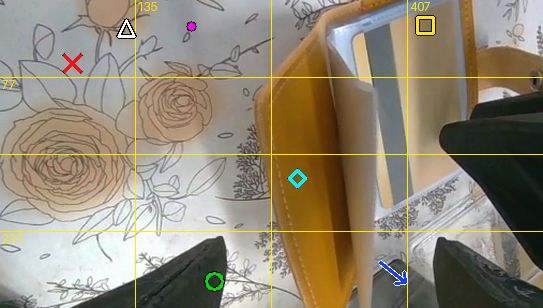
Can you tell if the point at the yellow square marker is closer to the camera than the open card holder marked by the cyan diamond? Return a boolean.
false
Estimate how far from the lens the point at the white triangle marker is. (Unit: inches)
roughly 6.4 inches
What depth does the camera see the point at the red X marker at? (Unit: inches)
roughly 6.3 inches
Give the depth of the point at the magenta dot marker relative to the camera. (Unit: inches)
roughly 6.7 inches
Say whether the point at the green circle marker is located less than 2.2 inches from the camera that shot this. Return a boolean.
false
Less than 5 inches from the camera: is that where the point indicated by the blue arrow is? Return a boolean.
false
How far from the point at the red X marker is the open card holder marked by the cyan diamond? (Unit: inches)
roughly 3.3 inches
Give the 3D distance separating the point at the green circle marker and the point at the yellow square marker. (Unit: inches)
roughly 5.4 inches
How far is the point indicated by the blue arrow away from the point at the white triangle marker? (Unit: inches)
roughly 6.9 inches
